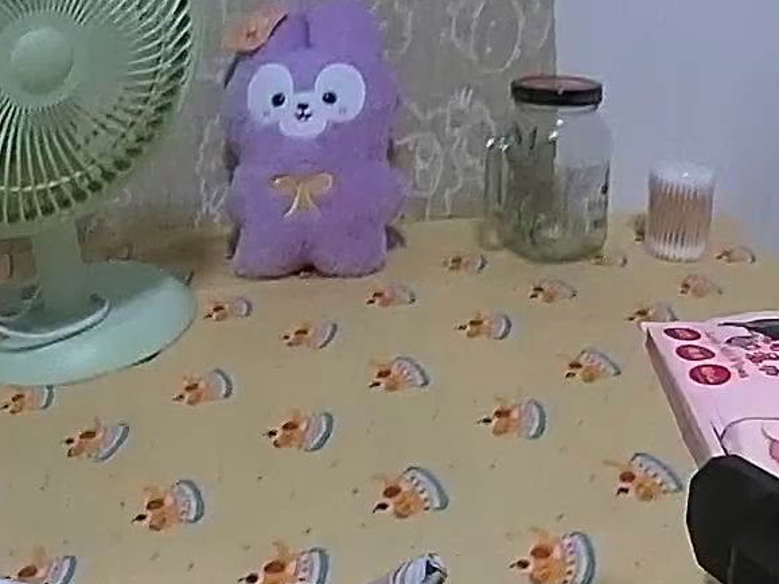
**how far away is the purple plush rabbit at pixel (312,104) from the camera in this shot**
Along the camera's viewing axis, the purple plush rabbit at pixel (312,104) is 60.0 cm out.

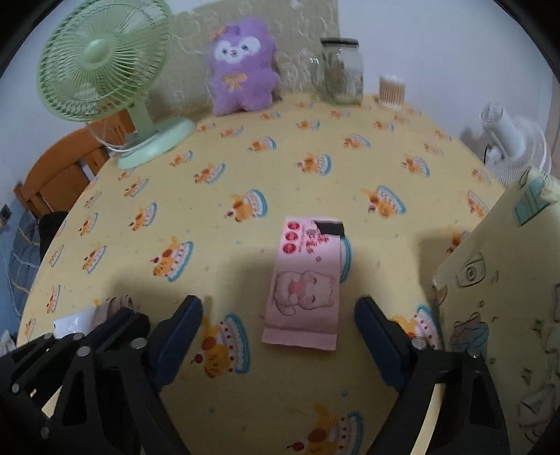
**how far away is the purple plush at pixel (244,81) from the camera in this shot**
Along the camera's viewing axis, the purple plush at pixel (244,81) is 30.9 cm out.

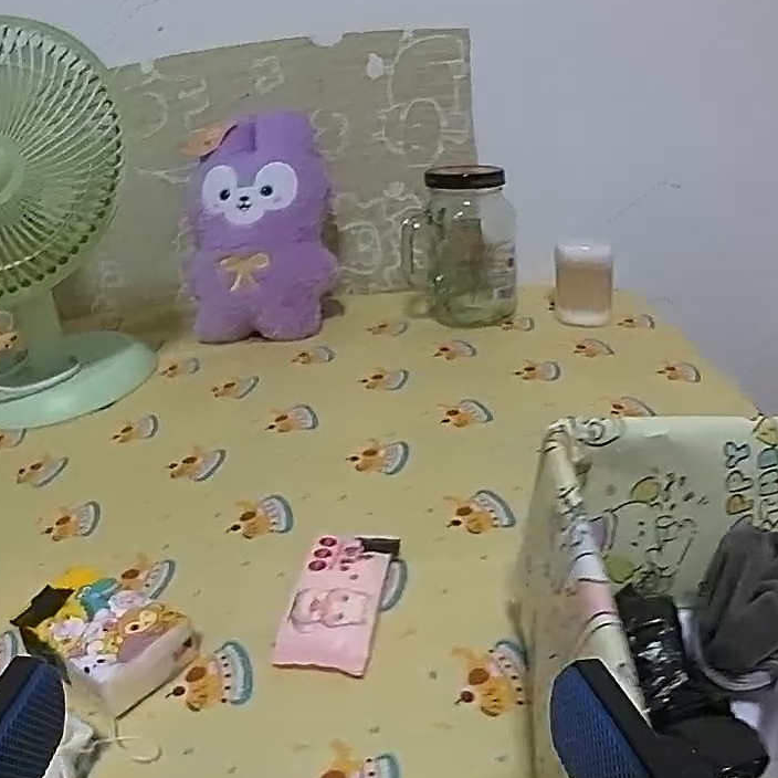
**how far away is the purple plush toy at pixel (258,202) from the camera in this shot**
Along the camera's viewing axis, the purple plush toy at pixel (258,202) is 57.2 cm out.

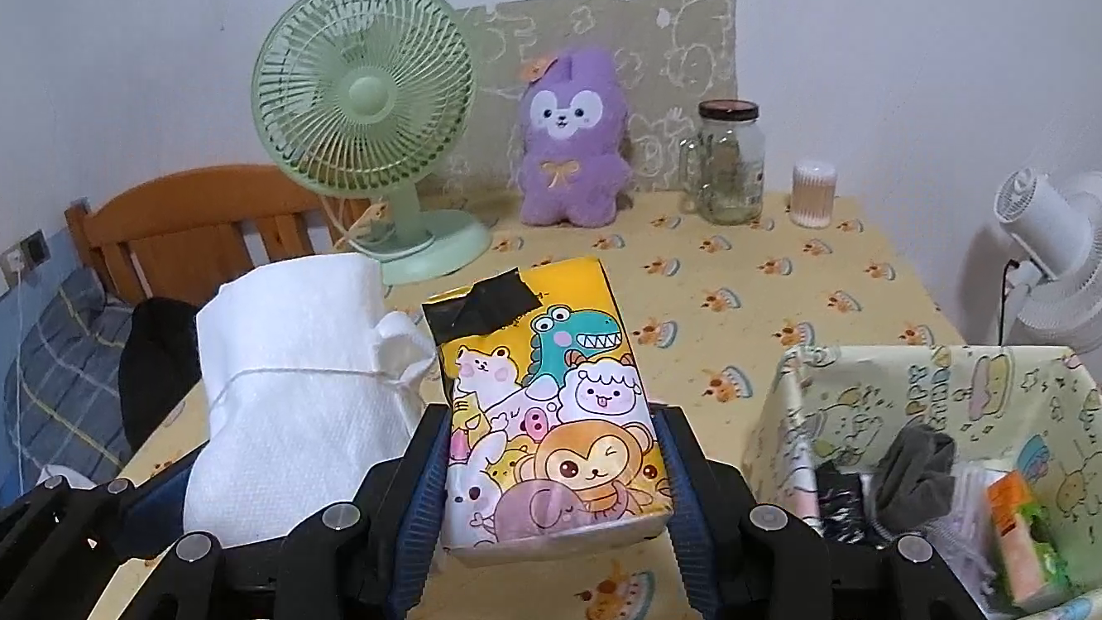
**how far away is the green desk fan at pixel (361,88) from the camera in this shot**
Along the camera's viewing axis, the green desk fan at pixel (361,88) is 39.6 cm out.

